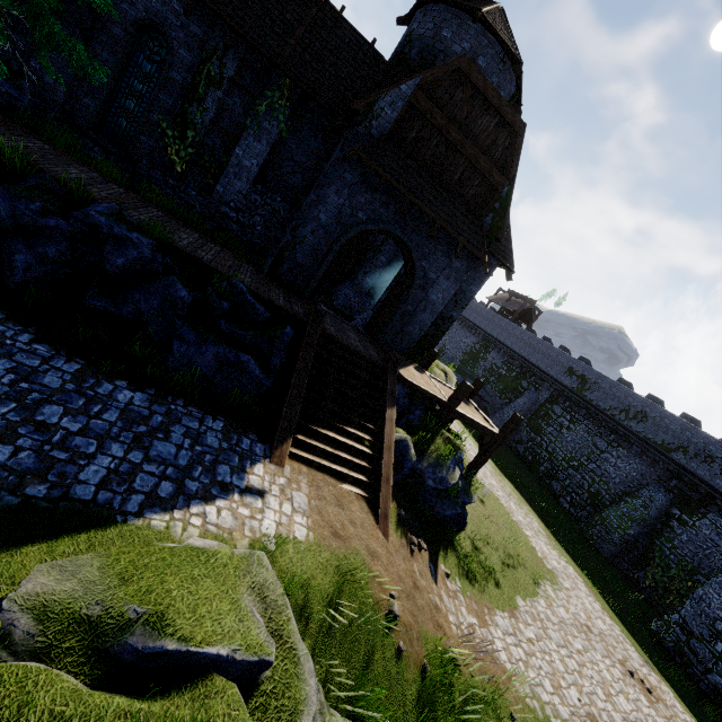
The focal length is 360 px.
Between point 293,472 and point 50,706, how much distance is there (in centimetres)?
511

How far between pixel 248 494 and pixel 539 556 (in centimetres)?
1634

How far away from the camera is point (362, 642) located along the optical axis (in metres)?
6.30

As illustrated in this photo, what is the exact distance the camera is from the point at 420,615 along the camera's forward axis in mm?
8047

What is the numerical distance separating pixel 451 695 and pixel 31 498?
28.0 ft

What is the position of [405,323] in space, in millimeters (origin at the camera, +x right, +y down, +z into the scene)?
(1760, -1493, 14258)

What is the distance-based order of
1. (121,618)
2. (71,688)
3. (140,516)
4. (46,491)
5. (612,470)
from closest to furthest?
(71,688)
(121,618)
(46,491)
(140,516)
(612,470)

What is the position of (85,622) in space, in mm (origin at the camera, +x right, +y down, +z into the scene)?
(-2664, 2522, 3486)

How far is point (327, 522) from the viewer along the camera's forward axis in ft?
24.3

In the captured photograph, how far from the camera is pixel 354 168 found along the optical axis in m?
11.6

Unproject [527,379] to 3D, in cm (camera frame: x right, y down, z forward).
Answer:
(1741, 195, 3778)

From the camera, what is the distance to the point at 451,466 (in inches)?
458

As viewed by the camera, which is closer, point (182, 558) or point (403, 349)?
point (182, 558)

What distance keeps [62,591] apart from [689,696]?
23.5m

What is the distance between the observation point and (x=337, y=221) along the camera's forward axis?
12.2 metres

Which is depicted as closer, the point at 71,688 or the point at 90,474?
the point at 71,688

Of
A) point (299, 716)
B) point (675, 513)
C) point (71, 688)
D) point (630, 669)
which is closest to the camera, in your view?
point (71, 688)

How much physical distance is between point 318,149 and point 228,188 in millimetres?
3736

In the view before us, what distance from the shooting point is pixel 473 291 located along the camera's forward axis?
58.0 ft

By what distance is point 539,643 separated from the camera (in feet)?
37.7

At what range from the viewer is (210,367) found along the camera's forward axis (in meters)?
8.15

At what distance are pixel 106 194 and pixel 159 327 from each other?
14.3 feet

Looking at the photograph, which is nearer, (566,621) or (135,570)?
(135,570)
